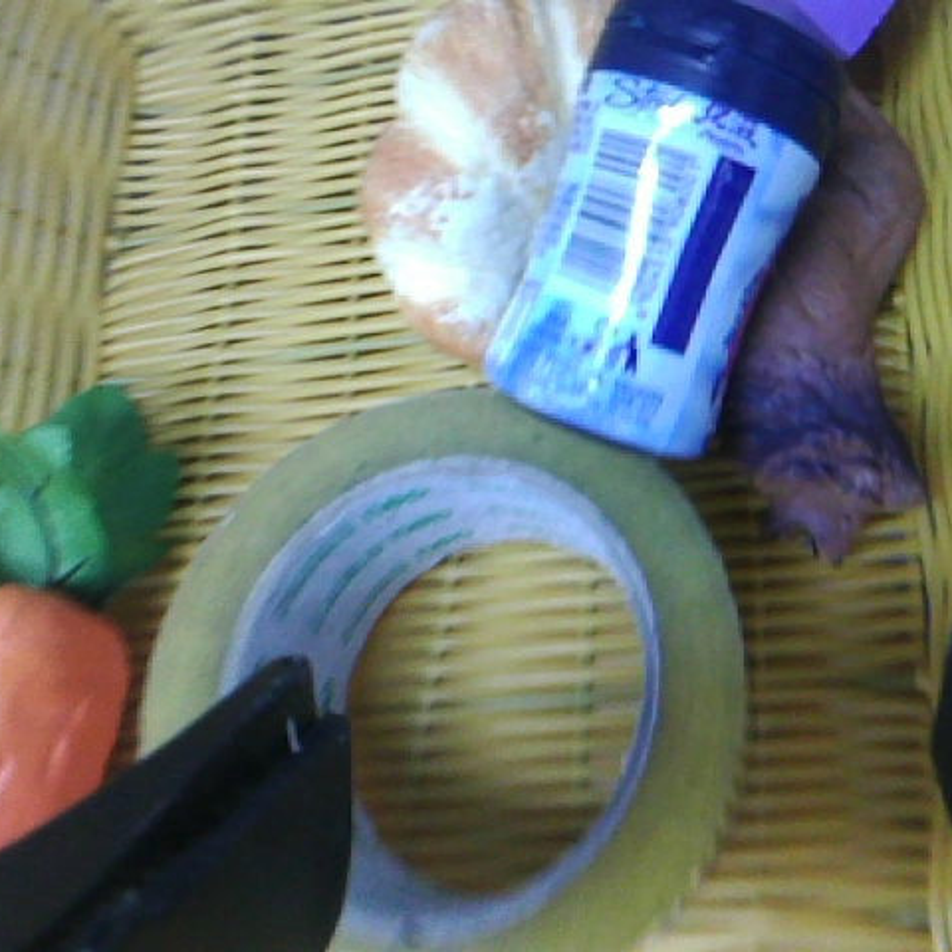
Say the yellow basket located at (177, 248) is blown leftward. Does it drift toward the middle or the edge of the image?
(a) the edge (b) the middle
-> a
From the camera's view, if the gripper moved a little rightward, would the space between it and the toy carrot located at (80, 494) get larger or smaller?
(a) smaller (b) larger
-> b
If one sentence says the yellow basket located at (177, 248) is not left of centre and another says the yellow basket located at (177, 248) is not right of centre, which sentence is correct, the second or the first?
(a) the first (b) the second
-> b
Suppose the picture is shown in a mirror. Does the toy carrot located at (80, 494) then appear on the left?
(a) no (b) yes
-> a
